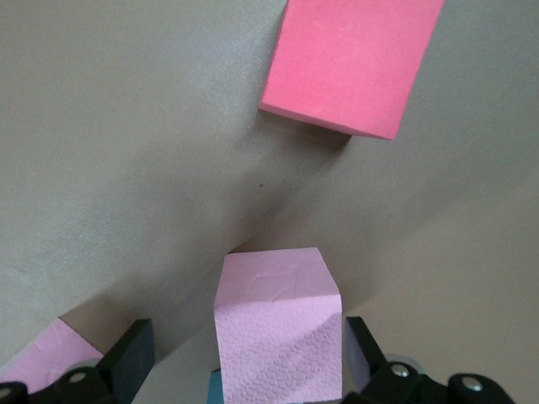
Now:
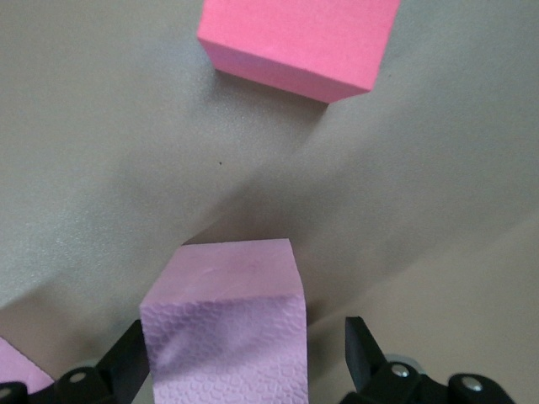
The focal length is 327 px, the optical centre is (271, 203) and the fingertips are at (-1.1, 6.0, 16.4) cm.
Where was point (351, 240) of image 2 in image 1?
[369, 247]
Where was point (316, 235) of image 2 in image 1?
[339, 243]
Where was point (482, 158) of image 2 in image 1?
[480, 178]
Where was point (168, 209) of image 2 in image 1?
[216, 224]
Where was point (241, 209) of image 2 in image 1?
[277, 223]
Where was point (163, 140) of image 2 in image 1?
[213, 166]
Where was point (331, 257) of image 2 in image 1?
[351, 262]
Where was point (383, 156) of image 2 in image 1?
[396, 177]
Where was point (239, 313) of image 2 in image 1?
[289, 311]
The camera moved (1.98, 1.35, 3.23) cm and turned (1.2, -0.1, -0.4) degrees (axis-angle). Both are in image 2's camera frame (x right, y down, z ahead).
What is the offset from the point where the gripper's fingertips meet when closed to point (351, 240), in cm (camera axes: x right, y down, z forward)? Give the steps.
Same point in image 1: (369, 247)
Lens distortion: small
With the camera's turn undone = (369, 247) rotated by (-1.2, 0.1, 0.4) degrees = (370, 255)
Shift in x = 370 − 351 = 19 px
Pixels from centre = 370 − 271 = 99 px
Depth = (focal length × move right − pixels from centre × move ahead) ÷ shift = (327 × 1.98 − 99 × 3.23) ÷ 19 = (647.46 − 319.77) ÷ 19 = 327.69 ÷ 19 = 17.2 cm
Right of the camera = (x − centre x) × depth ÷ focal length = (351 − 271) × 17.2 ÷ 327 = 4.2 cm
Down from the camera = (y − centre y) × depth ÷ focal length = (240 − 203) × 17.2 ÷ 327 = 1.9 cm
Offset = (right, down, depth) − fingertips = (4.2, 1.9, 17.2) − (-1.1, 6.0, 16.4) = (5.3, -4.1, 0.8) cm
Between the fingers? no
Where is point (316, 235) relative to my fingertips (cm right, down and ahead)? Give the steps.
Same point in image 1: (339, 243)
Lens distortion: small
With the camera's turn undone = (339, 243) rotated by (-1.2, 0.1, 0.4) degrees = (339, 250)
Shift in x = 339 − 316 = 23 px
Pixels from centre = 339 − 271 = 68 px
Depth = (focal length × move right − pixels from centre × move ahead) ÷ shift = (327 × 1.98 − 68 × 3.23) ÷ 23 = (647.46 − 219.64) ÷ 23 = 427.82 ÷ 23 = 18.6 cm
Right of the camera = (x − centre x) × depth ÷ focal length = (316 − 271) × 18.6 ÷ 327 = 2.6 cm
Down from the camera = (y − centre y) × depth ÷ focal length = (235 − 203) × 18.6 ÷ 327 = 1.8 cm
Offset = (right, down, depth) − fingertips = (2.6, 1.8, 18.6) − (-1.1, 6.0, 16.4) = (3.7, -4.2, 2.2) cm
Between the fingers? no
